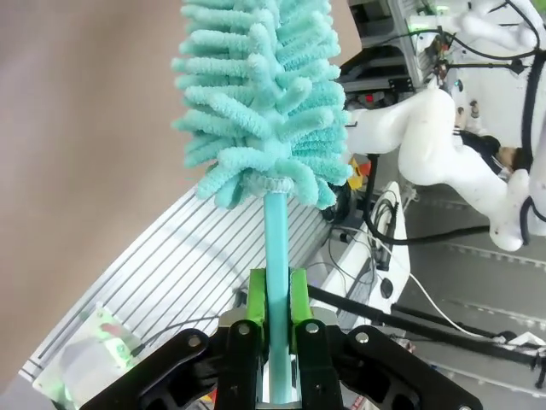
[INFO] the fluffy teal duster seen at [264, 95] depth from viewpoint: 10.0 cm
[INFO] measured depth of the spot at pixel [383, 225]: 107.2 cm
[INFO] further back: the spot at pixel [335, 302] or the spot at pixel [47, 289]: The spot at pixel [335, 302]
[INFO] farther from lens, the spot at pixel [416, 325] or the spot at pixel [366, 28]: The spot at pixel [366, 28]
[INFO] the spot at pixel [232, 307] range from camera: 75.2 cm
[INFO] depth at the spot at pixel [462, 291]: 237.1 cm
